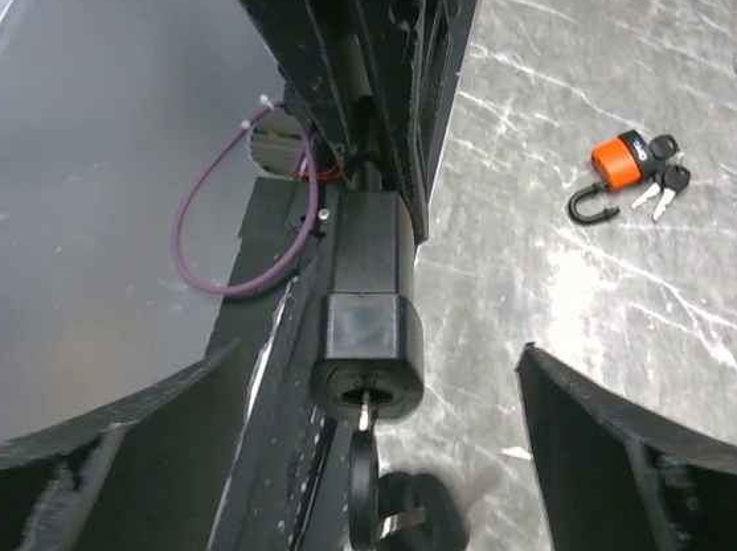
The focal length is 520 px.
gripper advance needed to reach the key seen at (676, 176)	29.4 cm
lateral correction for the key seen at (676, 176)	right by 24.7 cm
